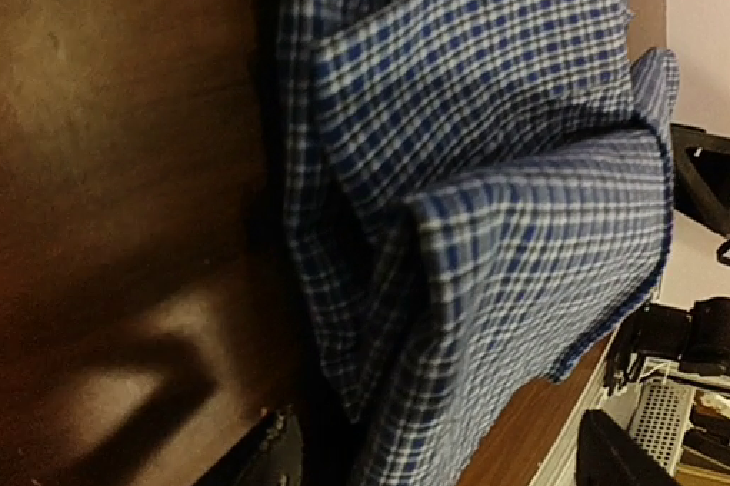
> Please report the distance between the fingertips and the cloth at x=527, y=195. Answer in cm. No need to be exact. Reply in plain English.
The cloth is 6 cm away.
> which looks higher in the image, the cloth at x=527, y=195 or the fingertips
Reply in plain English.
The cloth at x=527, y=195 is higher in the image.
